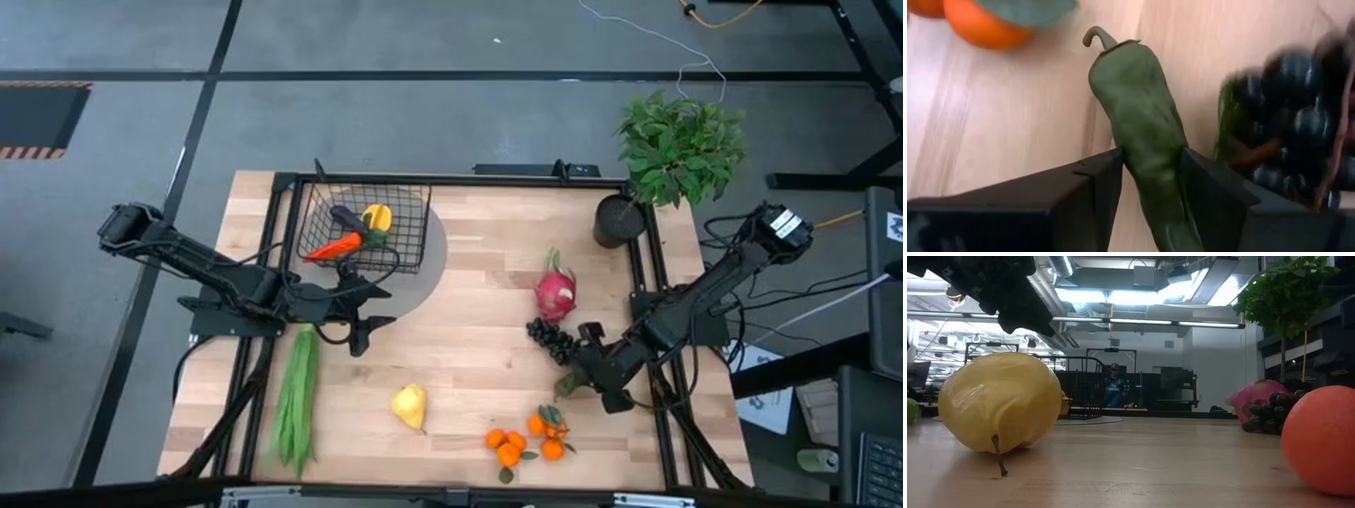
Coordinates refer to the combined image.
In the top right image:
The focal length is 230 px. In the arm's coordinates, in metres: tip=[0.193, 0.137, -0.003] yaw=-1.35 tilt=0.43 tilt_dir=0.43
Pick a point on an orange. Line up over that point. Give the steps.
Orange: at (980, 24)
Where the gripper would land: (1153, 164)
Offset right in the image ~ -0.076 m
Offset up in the image ~ 0.062 m
Image right, in the arm's axes = (cos(yaw), sin(yaw)) = (cos(-1.35), sin(-1.35)) = (0.219, -0.976)
Image up, in the arm's axes = (-sin(yaw), cos(yaw)) = (0.976, 0.219)
Move = offset right * image right + offset up * image up = -0.076 * (0.219, -0.976) + 0.062 * (0.976, 0.219) = (0.044, 0.088) m
Target = tip + move = (0.193, 0.137) + (0.044, 0.088) = (0.237, 0.225) m
Distance to move = sqrt(0.044**2 + 0.088**2) = 0.098 m
Lined up before moving (within 0.02 m)? 0.098 >= 0.02, so no
